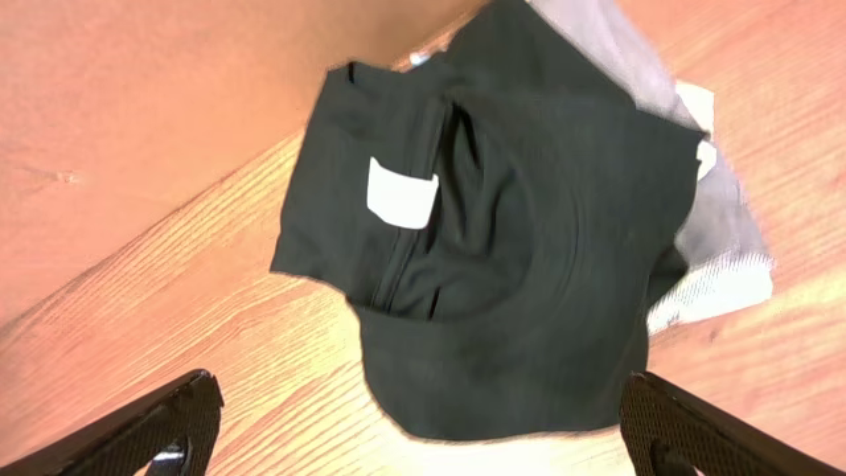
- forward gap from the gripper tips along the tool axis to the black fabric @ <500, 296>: 15 centimetres
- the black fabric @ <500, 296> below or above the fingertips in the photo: above
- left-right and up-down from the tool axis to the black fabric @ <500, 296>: right 5 centimetres, down 7 centimetres
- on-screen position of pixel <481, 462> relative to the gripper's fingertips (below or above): below
